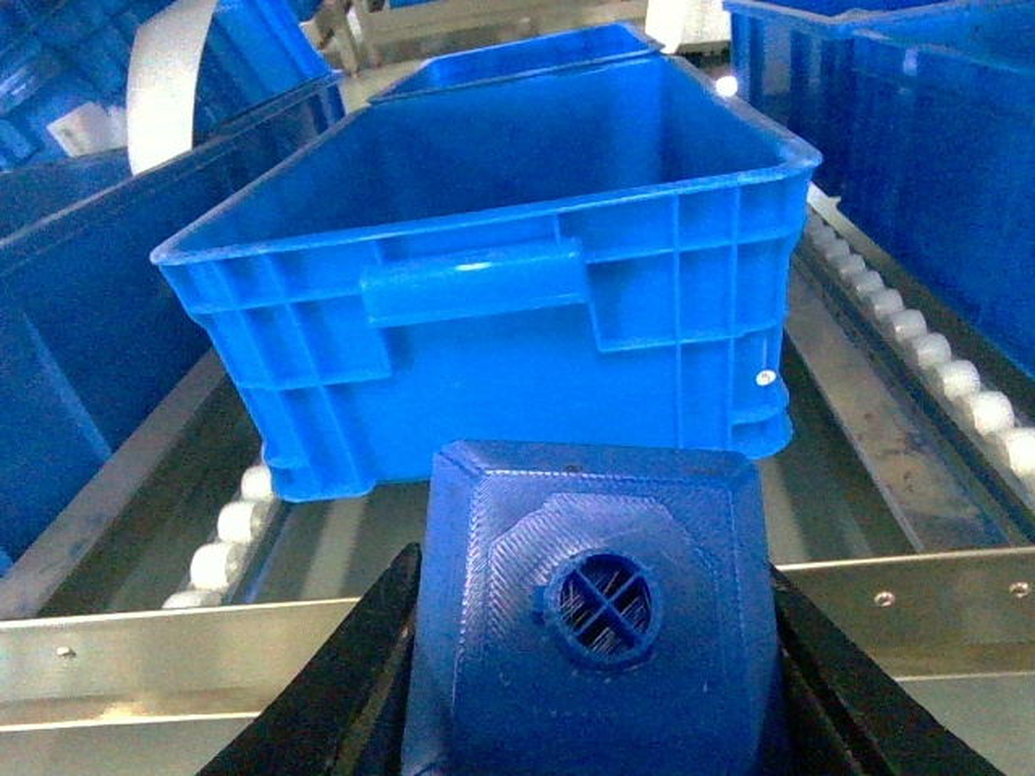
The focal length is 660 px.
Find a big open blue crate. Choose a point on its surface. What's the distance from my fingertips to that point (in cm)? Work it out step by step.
Where the fingertips would meet: at (588, 553), depth ≈ 10.0 cm
Big open blue crate: at (487, 243), depth ≈ 29.0 cm
Ahead = object depth - fingertip depth = 29.0 - 10.0 = 19.0 cm
Right of the fingertips ≈ -2.8 cm
Down from the fingertips ≈ -9.5 cm
Distance = sqrt(ahead^2 + right^2 + down^2) = sqrt(19.0^2 + (-2.8)^2 + (-9.5)^2) = 21.4 cm
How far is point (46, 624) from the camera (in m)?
0.328
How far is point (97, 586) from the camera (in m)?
0.375
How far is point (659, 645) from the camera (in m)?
0.070
